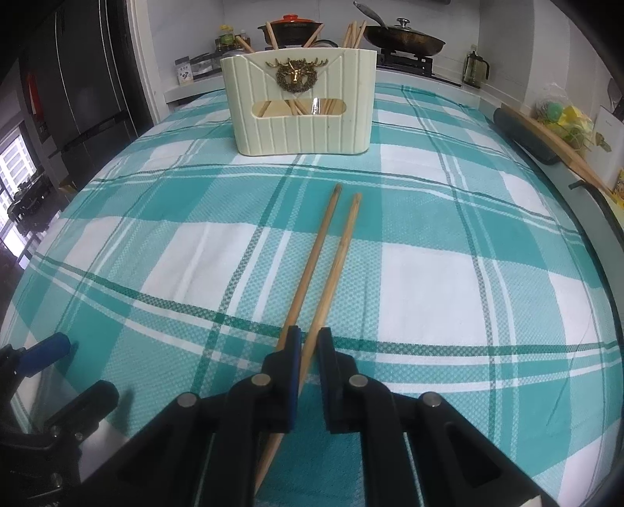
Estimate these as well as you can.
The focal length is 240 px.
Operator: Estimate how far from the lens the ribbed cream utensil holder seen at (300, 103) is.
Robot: 7.8 in.
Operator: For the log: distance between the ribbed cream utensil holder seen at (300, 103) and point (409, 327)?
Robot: 8.8 in.
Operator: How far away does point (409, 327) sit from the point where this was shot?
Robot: 4.9 in.
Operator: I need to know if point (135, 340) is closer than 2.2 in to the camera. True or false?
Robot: False.
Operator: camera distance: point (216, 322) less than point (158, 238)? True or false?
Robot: True.
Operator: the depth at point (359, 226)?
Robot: 6.8 in.
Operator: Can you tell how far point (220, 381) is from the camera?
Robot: 4.3 in.
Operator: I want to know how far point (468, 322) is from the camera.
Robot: 4.8 in.
